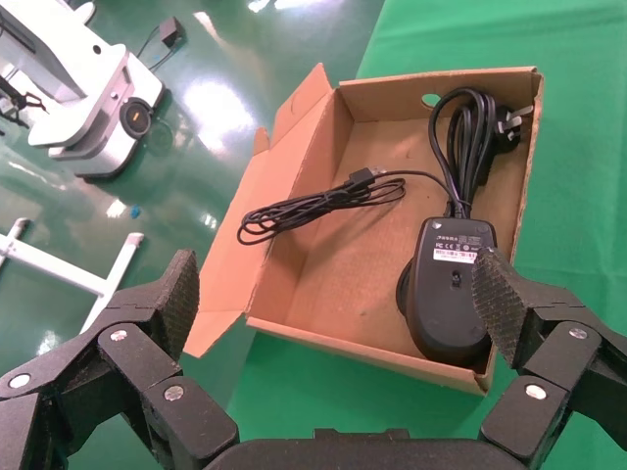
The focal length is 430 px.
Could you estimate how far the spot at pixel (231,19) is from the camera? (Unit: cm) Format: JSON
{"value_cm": 243.6}
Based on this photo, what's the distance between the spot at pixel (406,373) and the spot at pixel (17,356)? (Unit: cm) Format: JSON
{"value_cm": 215.9}
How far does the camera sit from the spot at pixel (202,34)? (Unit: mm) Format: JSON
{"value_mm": 2522}
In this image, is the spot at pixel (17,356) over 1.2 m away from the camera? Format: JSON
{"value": true}
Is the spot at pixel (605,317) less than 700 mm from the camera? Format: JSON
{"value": true}
